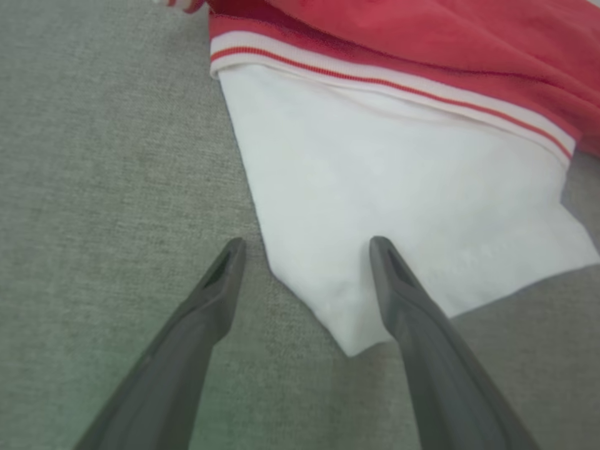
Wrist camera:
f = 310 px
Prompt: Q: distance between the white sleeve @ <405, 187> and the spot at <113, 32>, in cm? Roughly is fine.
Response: My estimate is 14 centimeters.

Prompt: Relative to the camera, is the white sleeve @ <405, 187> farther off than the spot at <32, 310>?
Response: Yes.

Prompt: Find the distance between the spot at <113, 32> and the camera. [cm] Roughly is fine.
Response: It's about 14 centimeters away.

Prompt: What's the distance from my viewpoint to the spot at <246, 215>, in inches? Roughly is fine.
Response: About 4 inches.

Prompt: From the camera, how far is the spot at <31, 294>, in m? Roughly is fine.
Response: Roughly 0.09 meters.

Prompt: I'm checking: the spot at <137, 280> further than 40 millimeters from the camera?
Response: Yes.

